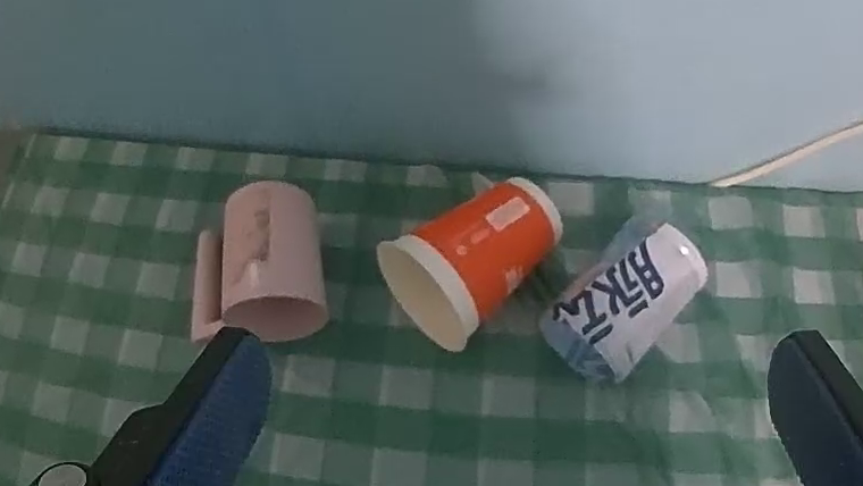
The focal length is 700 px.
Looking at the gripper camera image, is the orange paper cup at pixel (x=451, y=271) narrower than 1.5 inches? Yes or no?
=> No
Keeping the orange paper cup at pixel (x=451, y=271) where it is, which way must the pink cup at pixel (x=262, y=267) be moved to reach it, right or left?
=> right
